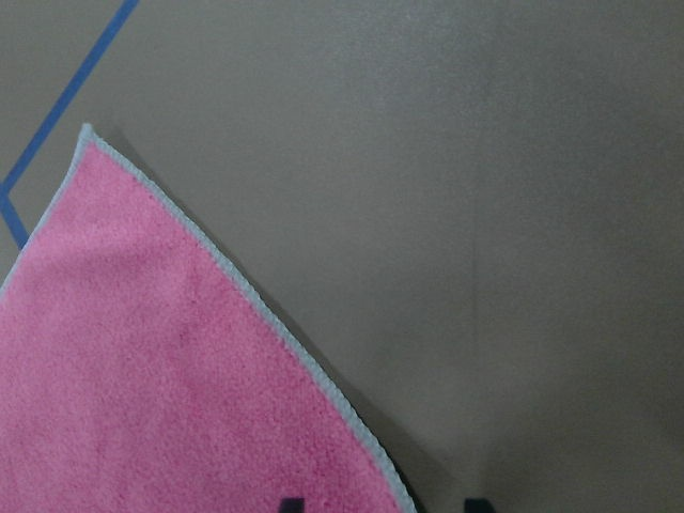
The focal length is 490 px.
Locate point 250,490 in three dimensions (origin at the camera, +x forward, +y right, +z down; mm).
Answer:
(190, -35, 91)

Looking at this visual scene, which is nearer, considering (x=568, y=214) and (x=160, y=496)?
(x=568, y=214)

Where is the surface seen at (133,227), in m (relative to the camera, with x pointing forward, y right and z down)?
(0.234, -0.099, -0.013)

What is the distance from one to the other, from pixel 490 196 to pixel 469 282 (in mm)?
30

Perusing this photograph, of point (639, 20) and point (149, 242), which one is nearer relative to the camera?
point (639, 20)

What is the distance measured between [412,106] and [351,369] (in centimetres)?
10.0

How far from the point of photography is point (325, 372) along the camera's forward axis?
185 mm

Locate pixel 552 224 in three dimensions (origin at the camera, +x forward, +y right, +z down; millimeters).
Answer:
(158, 67, -10)

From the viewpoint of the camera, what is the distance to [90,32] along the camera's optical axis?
0.894 ft

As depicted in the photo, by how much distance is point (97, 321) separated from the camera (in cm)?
23.7

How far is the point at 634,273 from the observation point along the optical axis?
0.15 meters

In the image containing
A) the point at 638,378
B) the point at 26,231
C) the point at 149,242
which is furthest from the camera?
the point at 26,231

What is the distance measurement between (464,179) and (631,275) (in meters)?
0.06

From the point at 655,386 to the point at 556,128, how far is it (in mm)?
84

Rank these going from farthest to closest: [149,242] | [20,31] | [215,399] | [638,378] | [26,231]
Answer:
[20,31], [26,231], [149,242], [215,399], [638,378]

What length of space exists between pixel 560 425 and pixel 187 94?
20.8 centimetres

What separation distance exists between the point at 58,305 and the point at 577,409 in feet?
0.79

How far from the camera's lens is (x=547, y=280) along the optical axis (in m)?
0.16

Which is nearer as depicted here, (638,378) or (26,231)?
(638,378)

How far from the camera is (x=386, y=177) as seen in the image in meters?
0.18

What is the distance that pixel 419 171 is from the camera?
7.07 inches

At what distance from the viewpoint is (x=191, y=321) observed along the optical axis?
0.693ft

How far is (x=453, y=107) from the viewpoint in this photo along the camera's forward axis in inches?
6.97
